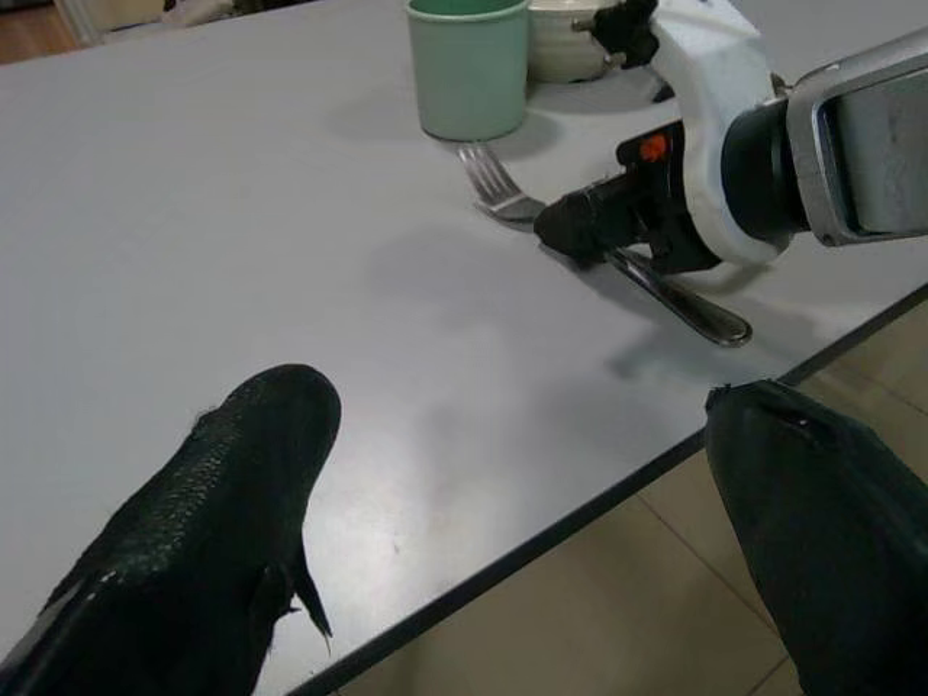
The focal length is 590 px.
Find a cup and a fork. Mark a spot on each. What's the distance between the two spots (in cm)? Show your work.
Cup: at (467, 65), depth: about 35.5 cm
Fork: at (502, 184), depth: about 35.0 cm
Difference in the image plane: about 7.7 cm
Depth difference = 35.5 - 35.0 = 0.5 cm
Straight-line distance = sqrt(difference in the image plane^2 + depth difference^2) = sqrt(7.7^2 + 0.5^2) = 7.7 cm
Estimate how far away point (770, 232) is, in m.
0.192
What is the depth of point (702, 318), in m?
0.263
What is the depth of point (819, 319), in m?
0.268
